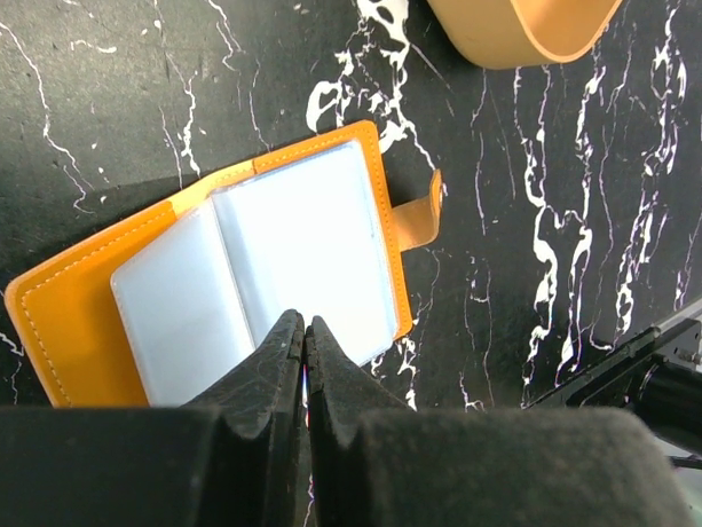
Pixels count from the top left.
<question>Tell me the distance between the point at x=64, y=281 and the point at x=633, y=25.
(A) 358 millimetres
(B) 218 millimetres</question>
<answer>(A)</answer>
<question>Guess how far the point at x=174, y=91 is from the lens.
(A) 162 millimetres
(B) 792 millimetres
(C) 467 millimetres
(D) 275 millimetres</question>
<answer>(A)</answer>
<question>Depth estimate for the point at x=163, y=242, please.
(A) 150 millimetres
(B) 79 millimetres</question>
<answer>(A)</answer>
